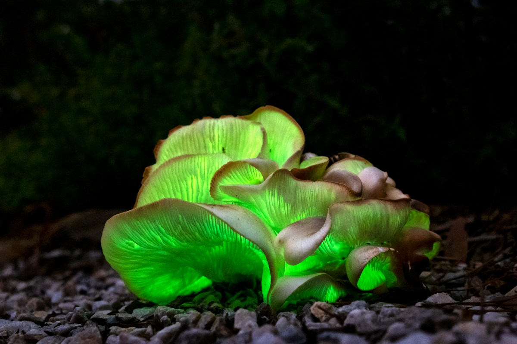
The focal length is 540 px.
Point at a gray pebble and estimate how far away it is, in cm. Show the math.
Pixel: (362, 320)
Edges: (344, 319), (377, 322)
Size in the image = √((377 - 344)² + (322 - 319)²) = 33 px
Actual size ≈ 2.0 cm
Distance = focal length × actual size / size in the image = 540 × 2.0 / 33 = 32.7 cm
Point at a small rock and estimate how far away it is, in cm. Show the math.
Pixel: (437, 299)
Edges: (415, 305), (453, 299)
Size in the image = √((453 - 415)² + (305 - 299)²) = 38 px
Actual size ≈ 2.9 cm
Distance = focal length × actual size / size in the image = 540 × 2.9 / 38 = 41.2 cm
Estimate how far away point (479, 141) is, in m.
0.732
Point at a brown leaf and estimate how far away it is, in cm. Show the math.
Pixel: (457, 241)
Edges: (455, 259), (459, 217)
Size in the image = √((459 - 455)² + (259 - 217)²) = 42 px
Actual size ≈ 4.5 cm
Distance = focal length × actual size / size in the image = 540 × 4.5 / 42 = 57.9 cm
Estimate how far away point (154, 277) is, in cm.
46.8
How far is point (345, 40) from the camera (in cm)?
71.5
